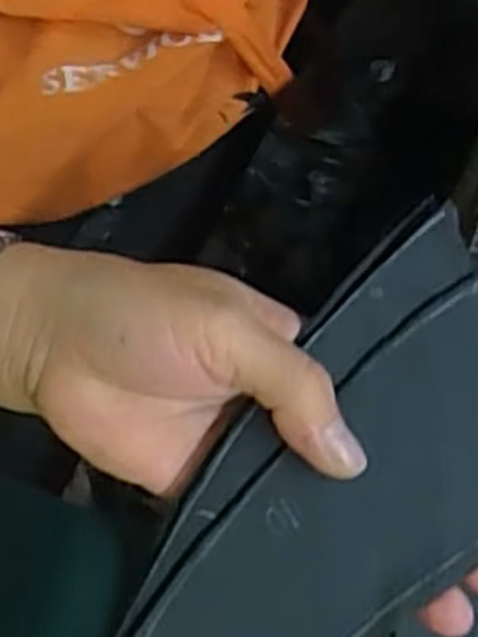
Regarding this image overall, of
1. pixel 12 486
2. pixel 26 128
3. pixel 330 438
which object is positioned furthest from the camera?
pixel 26 128

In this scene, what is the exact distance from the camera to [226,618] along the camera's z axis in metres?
0.284

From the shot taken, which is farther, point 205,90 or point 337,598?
point 205,90

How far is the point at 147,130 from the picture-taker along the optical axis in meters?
0.552

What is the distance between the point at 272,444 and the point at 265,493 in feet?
0.048

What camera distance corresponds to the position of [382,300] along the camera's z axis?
290mm

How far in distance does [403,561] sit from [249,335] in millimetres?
82

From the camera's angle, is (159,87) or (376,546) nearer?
(376,546)

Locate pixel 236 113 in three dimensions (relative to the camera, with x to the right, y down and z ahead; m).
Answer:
(-0.001, -0.135, 0.592)

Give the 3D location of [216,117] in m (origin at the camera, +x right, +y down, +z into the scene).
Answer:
(-0.014, -0.130, 0.580)

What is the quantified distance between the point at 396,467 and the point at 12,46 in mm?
398

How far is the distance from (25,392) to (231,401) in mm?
68

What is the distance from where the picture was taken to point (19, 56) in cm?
55.6

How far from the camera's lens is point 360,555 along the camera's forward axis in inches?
11.30

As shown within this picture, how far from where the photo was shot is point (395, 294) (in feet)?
0.951

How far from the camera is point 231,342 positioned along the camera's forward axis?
27.0 cm

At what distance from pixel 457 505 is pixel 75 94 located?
14.34 inches

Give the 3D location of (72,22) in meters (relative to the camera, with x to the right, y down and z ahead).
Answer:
(-0.105, -0.188, 0.558)

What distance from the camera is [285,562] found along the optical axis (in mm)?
286

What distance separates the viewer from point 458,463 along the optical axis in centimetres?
29.2

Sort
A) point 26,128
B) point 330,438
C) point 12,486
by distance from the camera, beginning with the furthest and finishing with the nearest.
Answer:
point 26,128, point 12,486, point 330,438

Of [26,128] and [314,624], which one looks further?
[26,128]

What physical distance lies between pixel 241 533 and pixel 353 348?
66mm
